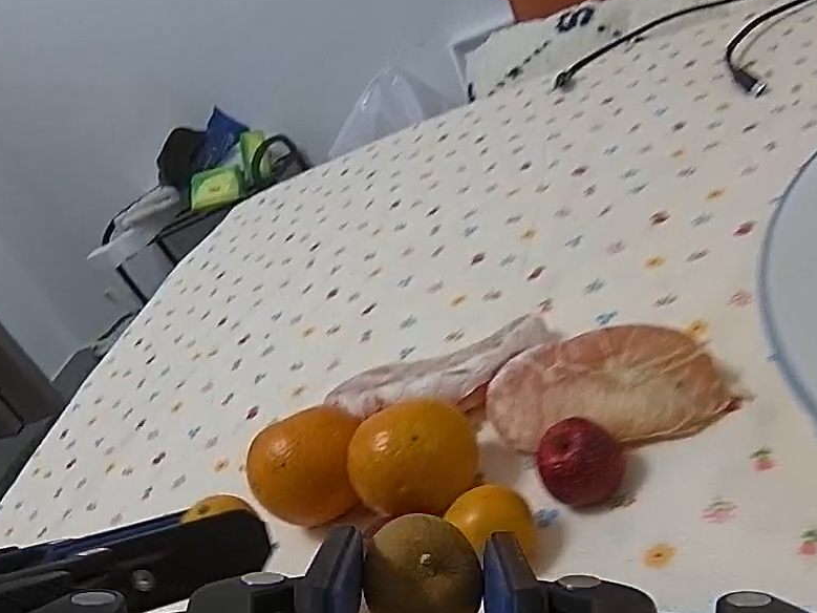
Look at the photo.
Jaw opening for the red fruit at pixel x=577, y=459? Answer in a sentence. In reality, the red fruit at pixel x=577, y=459 is 25 millimetres wide.
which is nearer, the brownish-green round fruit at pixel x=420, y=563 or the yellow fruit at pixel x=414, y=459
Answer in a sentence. From the camera's viewpoint, the closer of the brownish-green round fruit at pixel x=420, y=563 and the yellow fruit at pixel x=414, y=459 is the brownish-green round fruit.
